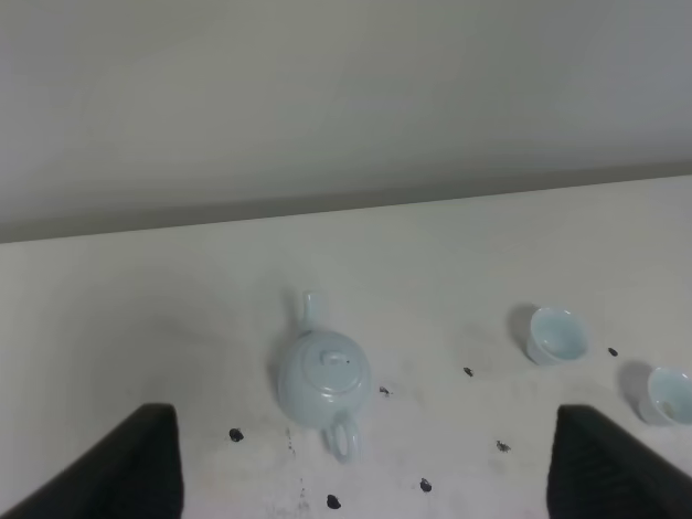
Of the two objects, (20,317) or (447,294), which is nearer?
(20,317)

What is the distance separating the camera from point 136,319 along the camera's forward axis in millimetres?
568

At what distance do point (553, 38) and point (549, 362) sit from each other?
1.054ft

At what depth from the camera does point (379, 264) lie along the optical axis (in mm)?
661

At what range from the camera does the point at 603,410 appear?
62.3cm

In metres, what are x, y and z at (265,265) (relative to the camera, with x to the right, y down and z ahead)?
(-0.075, 0.006, 0.628)

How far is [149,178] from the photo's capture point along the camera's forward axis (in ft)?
2.221

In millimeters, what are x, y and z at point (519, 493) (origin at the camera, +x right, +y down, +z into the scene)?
(143, 192, 558)

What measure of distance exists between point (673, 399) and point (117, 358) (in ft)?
1.606

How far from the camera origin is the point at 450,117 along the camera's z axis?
73.2cm

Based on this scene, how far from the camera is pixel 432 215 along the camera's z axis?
0.718m

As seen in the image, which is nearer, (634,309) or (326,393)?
(326,393)

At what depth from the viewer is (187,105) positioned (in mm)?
612

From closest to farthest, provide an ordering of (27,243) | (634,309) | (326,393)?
1. (326,393)
2. (27,243)
3. (634,309)

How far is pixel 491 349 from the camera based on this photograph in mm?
632

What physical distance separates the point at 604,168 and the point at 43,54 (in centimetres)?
69.5

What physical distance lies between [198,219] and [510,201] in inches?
13.84

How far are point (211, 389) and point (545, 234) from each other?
403 mm

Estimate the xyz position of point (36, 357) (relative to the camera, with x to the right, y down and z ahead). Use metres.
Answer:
(-0.242, 0.077, 0.531)

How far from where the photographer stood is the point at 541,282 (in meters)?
0.697

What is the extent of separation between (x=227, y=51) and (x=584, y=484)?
1.753 feet

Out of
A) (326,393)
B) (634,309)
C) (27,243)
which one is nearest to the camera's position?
(326,393)
